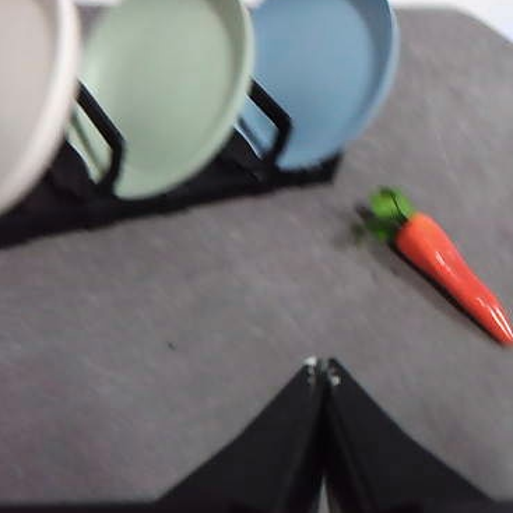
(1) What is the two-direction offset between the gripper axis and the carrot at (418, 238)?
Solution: Right by 8.6 cm, down by 11.3 cm
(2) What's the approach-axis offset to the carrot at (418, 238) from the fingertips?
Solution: 41.7 cm
